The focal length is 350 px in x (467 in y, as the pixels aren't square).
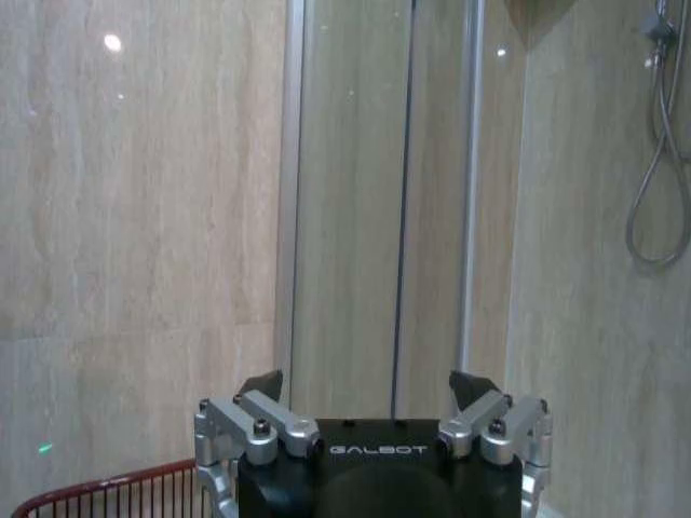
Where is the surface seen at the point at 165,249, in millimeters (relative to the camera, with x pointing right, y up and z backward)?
(-353, 19, -672)

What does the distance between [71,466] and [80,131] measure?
443mm

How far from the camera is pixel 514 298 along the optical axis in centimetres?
119.0

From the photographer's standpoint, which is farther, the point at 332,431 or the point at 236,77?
the point at 236,77

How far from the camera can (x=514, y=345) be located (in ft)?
3.876

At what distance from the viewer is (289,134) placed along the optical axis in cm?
75.3

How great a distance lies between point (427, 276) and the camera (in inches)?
17.66

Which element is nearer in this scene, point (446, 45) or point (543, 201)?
point (446, 45)

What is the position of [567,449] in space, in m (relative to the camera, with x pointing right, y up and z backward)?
(0.641, -0.414, -1.032)

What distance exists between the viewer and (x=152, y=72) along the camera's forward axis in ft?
2.104

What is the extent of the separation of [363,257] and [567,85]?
3.042 ft

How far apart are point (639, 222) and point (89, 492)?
1.311 metres

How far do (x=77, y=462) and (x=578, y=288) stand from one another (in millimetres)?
1243

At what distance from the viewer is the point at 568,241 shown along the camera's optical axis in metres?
1.054

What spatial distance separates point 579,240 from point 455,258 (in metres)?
0.813

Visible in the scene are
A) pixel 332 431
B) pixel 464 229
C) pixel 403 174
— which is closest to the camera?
pixel 332 431

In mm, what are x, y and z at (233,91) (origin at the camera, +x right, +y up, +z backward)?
(-236, 262, -714)

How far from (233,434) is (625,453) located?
3.754 ft

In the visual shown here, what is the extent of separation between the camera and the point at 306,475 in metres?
0.122

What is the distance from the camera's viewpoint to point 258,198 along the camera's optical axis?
29.71 inches

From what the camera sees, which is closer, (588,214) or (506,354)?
(588,214)

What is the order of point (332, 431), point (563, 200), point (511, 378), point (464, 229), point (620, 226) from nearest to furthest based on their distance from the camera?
1. point (332, 431)
2. point (464, 229)
3. point (620, 226)
4. point (563, 200)
5. point (511, 378)

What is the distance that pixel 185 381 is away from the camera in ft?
2.312
